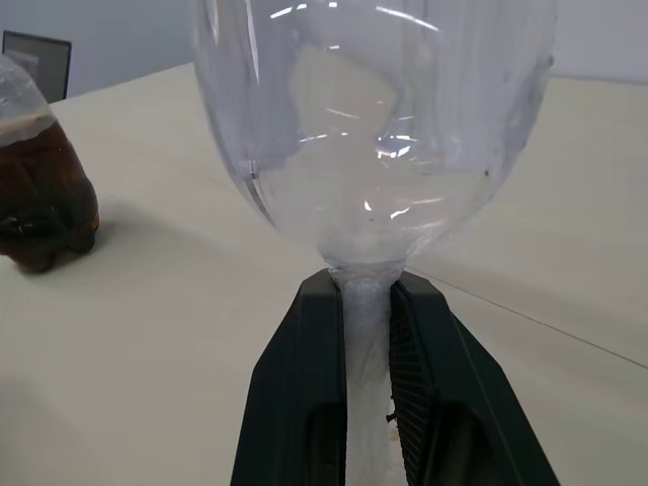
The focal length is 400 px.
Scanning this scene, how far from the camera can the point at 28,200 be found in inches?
9.24

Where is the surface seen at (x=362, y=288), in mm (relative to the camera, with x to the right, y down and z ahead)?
(9, 9, 82)

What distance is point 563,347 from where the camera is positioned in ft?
0.563

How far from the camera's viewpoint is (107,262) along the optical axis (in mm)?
256

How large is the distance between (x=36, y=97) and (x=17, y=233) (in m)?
0.080

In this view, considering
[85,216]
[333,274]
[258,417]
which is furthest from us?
[85,216]

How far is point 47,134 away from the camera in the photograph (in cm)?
23.3

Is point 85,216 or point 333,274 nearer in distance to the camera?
point 333,274

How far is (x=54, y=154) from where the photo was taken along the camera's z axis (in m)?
0.239

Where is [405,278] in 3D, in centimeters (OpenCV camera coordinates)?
(1.9, 0.8, 8.5)

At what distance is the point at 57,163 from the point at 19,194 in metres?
0.027

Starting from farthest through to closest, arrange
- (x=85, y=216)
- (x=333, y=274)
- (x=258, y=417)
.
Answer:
(x=85, y=216), (x=333, y=274), (x=258, y=417)

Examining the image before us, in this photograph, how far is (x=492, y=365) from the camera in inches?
2.56

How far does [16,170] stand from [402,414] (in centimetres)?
24.9

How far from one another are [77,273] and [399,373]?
0.239m

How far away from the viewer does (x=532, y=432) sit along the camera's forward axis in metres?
0.058

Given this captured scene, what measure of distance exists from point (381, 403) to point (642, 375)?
13.5cm

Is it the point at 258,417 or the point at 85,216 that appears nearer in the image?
the point at 258,417

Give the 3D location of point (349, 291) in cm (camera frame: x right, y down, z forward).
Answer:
(0.7, 1.0, 8.2)

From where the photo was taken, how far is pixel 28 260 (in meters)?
0.249

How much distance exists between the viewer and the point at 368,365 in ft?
0.277

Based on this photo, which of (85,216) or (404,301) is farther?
(85,216)
